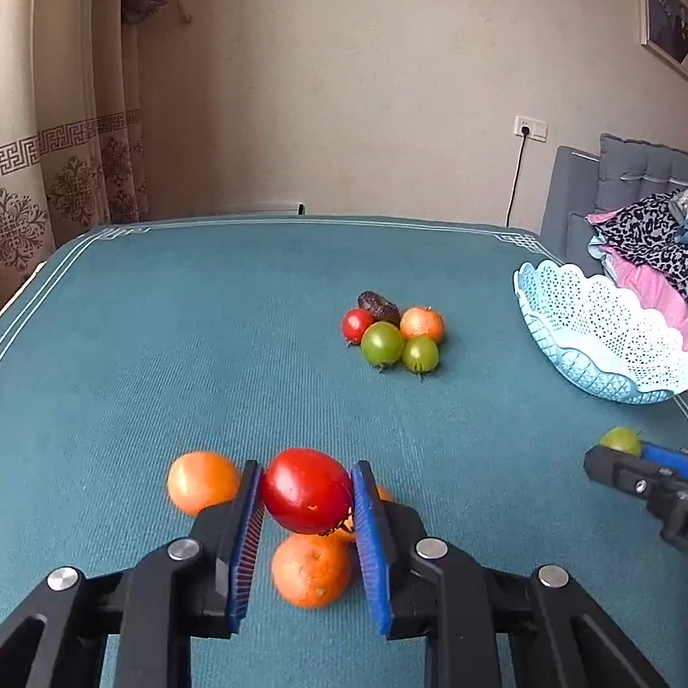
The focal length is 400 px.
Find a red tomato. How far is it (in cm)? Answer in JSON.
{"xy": [306, 489], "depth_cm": 10.8}
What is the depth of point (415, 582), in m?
0.07
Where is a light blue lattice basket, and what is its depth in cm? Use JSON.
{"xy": [612, 347], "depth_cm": 35.7}
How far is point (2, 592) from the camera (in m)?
0.16
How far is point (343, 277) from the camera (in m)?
0.44
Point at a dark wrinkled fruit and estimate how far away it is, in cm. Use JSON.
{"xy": [382, 311], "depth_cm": 34.8}
